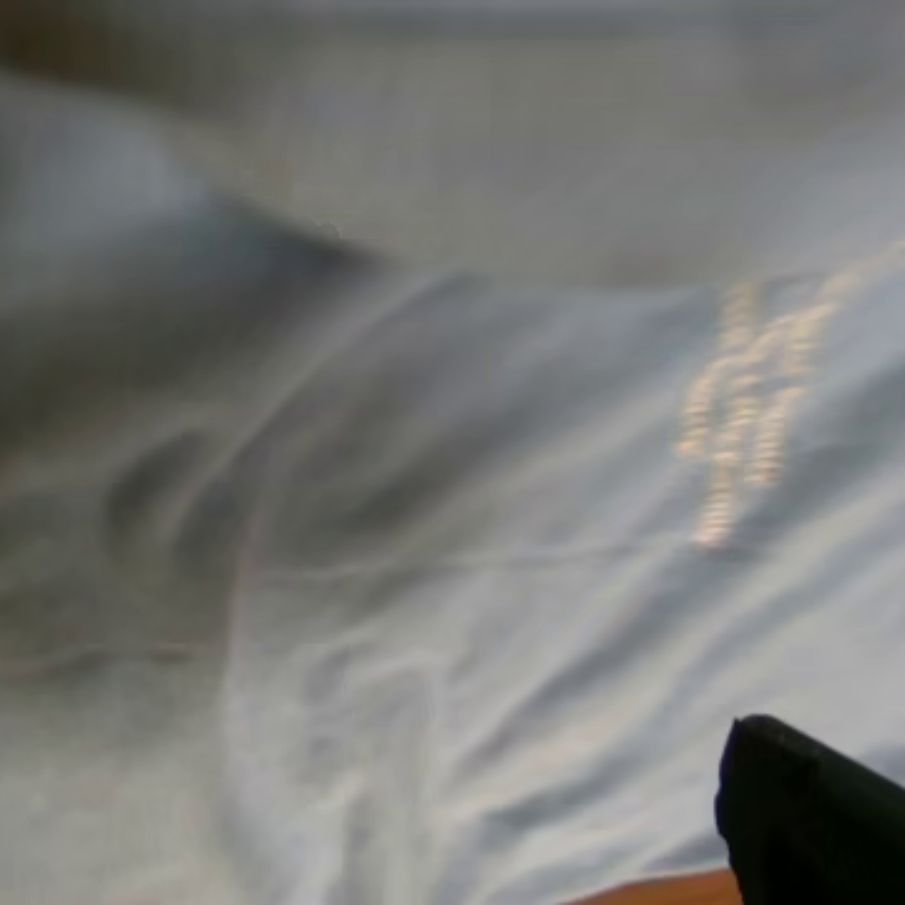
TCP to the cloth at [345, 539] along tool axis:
0.05 m
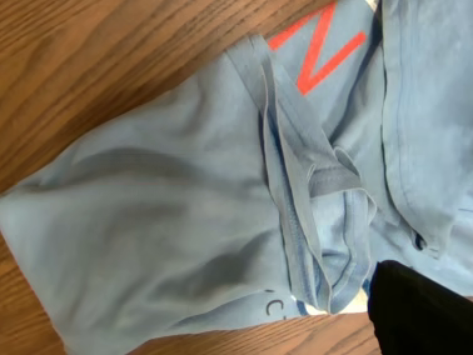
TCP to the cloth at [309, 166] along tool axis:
0.16 m
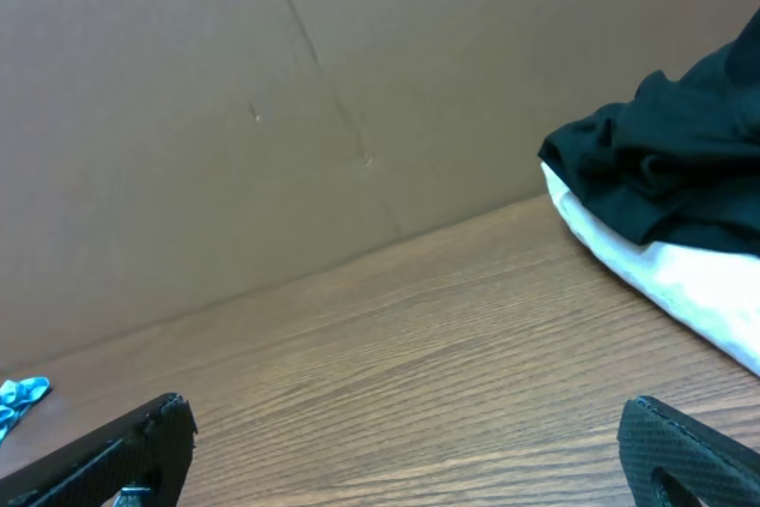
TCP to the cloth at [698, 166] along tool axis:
0.21 m
